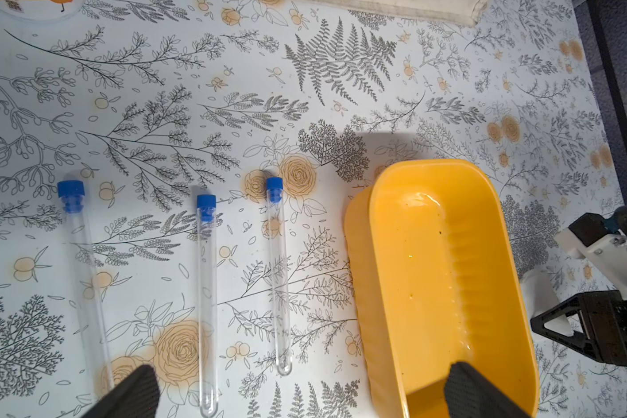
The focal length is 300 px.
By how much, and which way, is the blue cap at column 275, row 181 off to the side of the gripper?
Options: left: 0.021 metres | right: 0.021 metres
left: 0.021 metres
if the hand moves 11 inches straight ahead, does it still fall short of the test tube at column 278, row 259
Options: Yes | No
No
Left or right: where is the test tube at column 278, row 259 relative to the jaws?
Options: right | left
left
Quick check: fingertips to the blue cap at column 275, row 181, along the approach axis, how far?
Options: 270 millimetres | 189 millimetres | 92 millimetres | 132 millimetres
189 millimetres
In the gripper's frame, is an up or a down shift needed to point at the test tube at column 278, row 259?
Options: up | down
down
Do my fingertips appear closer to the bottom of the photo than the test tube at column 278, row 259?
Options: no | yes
yes
